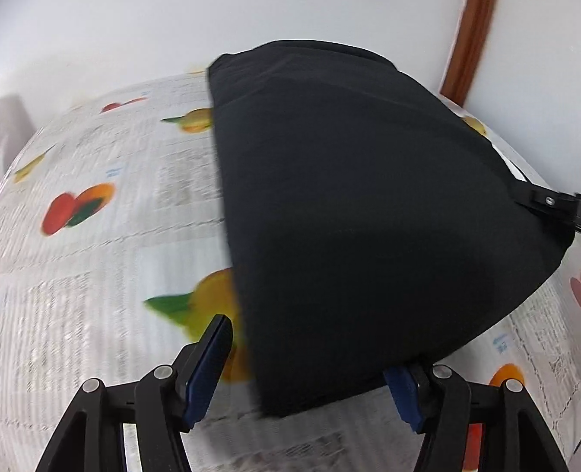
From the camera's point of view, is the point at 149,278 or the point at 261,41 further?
the point at 261,41

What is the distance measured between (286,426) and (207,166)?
19.6 centimetres

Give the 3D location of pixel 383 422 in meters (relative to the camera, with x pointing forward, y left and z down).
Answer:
(0.097, -0.043, 0.087)

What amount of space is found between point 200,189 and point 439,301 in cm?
17.3

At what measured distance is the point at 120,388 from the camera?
0.065m

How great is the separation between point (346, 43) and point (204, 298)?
0.563 m

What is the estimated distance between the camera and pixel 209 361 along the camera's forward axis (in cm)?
8.3

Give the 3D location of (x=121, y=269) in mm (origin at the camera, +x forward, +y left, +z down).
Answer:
(140, 105, 19)

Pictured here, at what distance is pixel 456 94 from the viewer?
545 mm

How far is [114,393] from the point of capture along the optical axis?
6.2cm

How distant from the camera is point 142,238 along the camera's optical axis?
0.157 metres

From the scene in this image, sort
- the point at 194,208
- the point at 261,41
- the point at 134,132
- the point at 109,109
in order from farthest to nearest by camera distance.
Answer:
the point at 261,41, the point at 109,109, the point at 134,132, the point at 194,208

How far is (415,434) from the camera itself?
3.59 inches

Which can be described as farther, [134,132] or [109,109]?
[109,109]

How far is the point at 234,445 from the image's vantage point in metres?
0.086

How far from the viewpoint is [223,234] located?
0.541 feet

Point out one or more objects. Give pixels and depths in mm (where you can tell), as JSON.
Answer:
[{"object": "fruit-print tablecloth", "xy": [91, 253], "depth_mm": 145}, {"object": "white wall", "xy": [220, 7]}, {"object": "black garment", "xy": [363, 219]}]

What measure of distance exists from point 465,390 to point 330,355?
0.049 metres
